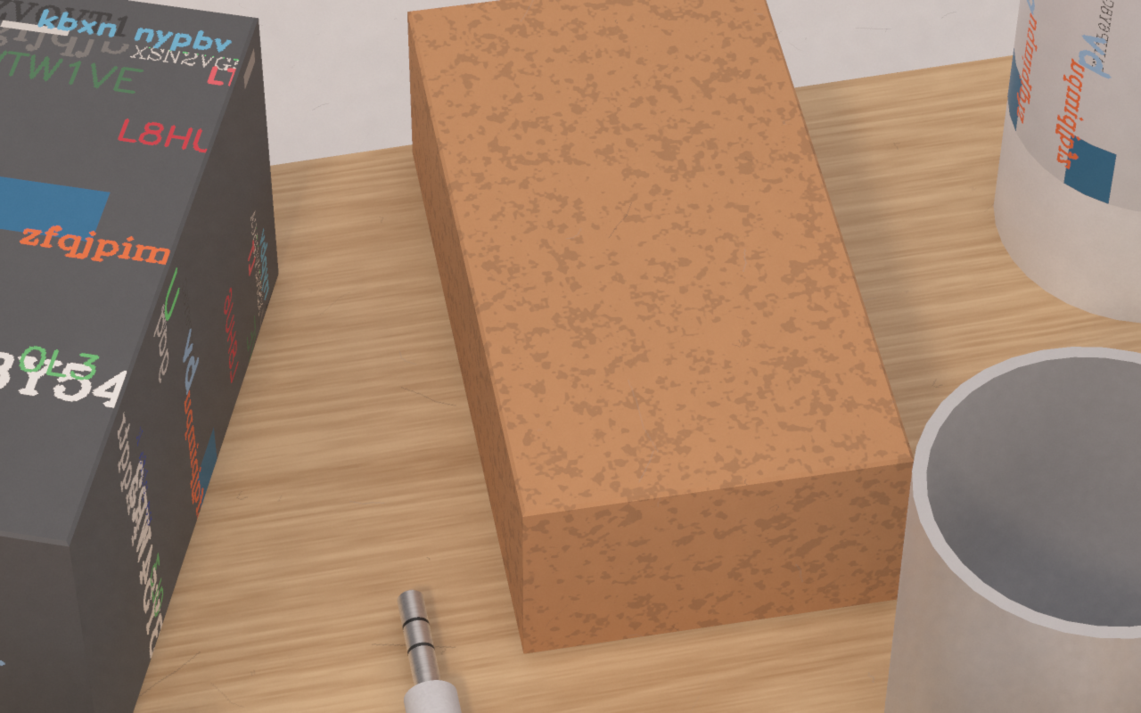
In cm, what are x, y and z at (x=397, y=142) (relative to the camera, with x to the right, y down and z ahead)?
(-9.4, -11.6, 200.9)

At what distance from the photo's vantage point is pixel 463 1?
6.832 ft

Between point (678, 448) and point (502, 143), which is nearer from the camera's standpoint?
point (678, 448)

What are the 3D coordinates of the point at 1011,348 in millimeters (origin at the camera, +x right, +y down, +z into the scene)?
(111, -2, 938)

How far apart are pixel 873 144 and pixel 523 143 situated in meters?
0.118

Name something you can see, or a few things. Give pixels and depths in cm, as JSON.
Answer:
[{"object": "box", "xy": [652, 318], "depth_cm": 87.3}]

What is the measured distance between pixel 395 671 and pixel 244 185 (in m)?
0.124

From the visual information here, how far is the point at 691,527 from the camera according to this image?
2.784ft

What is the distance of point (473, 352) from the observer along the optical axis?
0.893 metres

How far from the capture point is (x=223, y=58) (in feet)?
2.872

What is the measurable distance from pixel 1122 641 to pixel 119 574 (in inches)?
8.86

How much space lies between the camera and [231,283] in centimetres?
89.8

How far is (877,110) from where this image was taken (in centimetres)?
99.4

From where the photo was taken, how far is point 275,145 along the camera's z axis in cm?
200.7

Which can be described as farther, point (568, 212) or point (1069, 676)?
point (568, 212)

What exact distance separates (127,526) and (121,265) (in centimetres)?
5.8

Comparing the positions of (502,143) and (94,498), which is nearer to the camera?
(94,498)

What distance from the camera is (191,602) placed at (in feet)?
2.898
